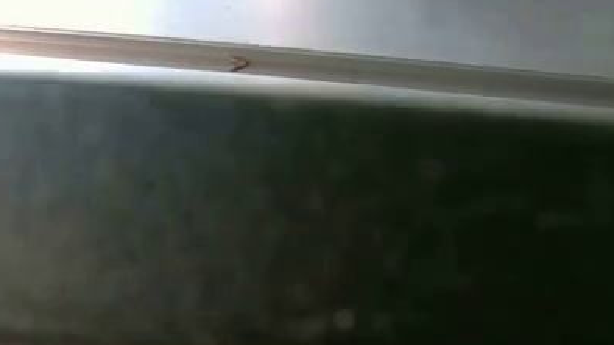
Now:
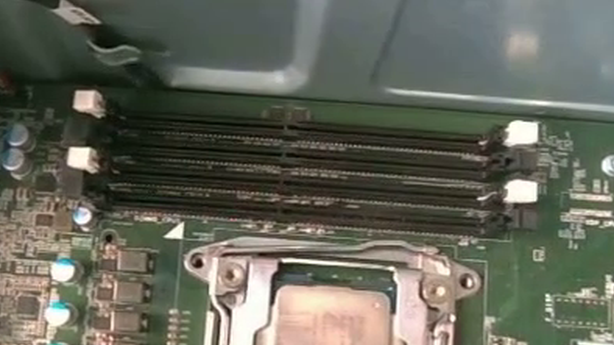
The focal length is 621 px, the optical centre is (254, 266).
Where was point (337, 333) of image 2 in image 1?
out of view
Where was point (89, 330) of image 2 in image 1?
out of view
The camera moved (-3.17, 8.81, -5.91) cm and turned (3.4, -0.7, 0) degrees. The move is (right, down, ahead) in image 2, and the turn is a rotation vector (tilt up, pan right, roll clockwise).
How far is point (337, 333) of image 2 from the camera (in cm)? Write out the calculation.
Match in image 1: out of view, so can't triangulate
Estimated depth ≈ 20.5 cm
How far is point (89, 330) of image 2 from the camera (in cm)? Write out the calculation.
Match in image 1: out of view, so can't triangulate
Estimated depth ≈ 21.3 cm
